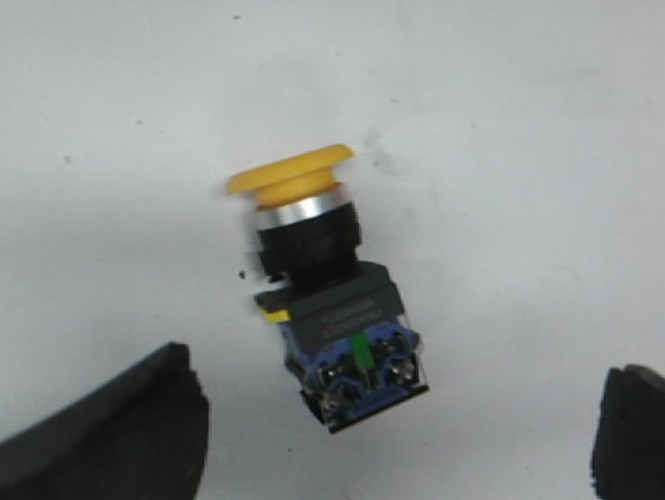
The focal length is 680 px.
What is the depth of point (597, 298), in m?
0.26
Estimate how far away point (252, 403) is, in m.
0.21
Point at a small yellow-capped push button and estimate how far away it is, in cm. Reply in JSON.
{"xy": [284, 181], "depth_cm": 19.1}
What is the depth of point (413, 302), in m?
0.23
